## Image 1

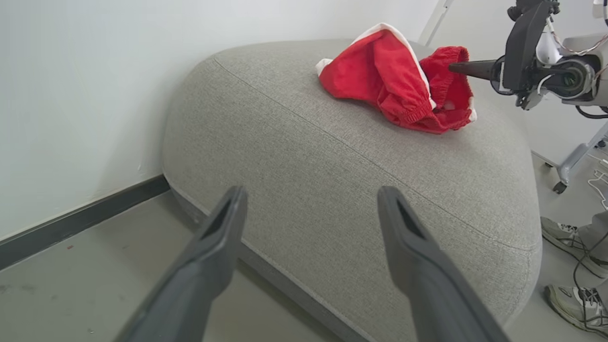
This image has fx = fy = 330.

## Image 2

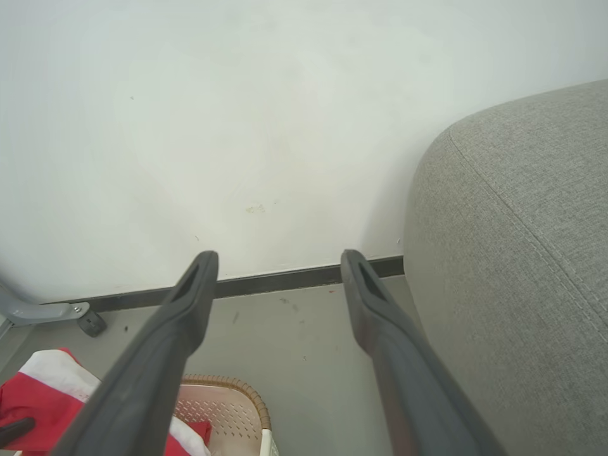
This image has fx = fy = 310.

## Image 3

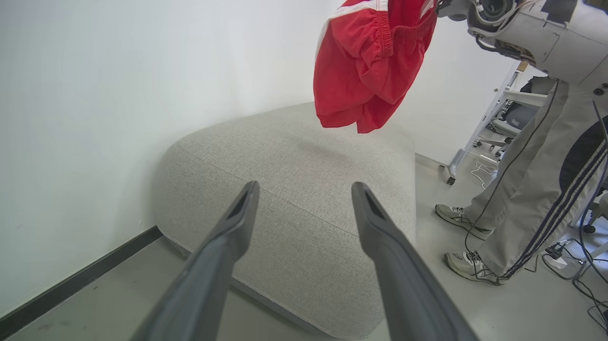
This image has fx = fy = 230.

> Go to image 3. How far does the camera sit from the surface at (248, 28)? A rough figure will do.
about 59 centimeters
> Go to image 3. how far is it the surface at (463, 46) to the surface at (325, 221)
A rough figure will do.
about 170 centimeters
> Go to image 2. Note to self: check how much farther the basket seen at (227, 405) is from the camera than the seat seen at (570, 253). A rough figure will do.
about 20 centimeters
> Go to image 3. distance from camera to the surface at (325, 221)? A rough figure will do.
about 40 centimeters
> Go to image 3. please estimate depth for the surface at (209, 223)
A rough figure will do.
about 45 centimeters
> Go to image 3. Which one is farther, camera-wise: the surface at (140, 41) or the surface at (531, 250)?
the surface at (531, 250)
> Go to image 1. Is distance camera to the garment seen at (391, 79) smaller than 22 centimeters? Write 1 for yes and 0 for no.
0
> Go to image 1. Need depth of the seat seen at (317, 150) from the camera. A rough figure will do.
about 41 centimeters
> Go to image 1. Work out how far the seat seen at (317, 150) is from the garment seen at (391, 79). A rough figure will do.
about 13 centimeters
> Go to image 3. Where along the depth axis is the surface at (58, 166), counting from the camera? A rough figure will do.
about 35 centimeters
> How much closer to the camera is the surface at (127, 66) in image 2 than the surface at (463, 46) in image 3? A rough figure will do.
102 centimeters
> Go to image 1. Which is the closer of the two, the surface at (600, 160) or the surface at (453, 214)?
the surface at (453, 214)
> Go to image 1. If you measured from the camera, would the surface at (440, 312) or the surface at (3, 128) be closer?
the surface at (440, 312)
